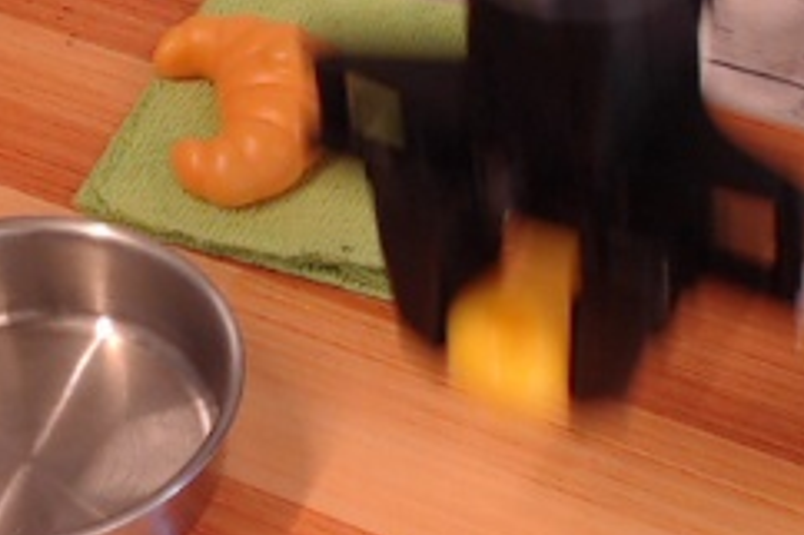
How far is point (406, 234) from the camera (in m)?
0.393
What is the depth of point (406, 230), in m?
0.393
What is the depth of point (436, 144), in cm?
39.0
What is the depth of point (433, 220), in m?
0.387
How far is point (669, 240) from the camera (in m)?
0.371
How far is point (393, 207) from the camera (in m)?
0.390
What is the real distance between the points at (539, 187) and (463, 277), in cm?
4.9
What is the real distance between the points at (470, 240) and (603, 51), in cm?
7.7
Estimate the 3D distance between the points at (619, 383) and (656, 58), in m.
0.067
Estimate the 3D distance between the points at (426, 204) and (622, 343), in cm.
4.6
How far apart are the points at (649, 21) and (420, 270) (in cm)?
7.4
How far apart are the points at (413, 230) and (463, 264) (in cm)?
2.2
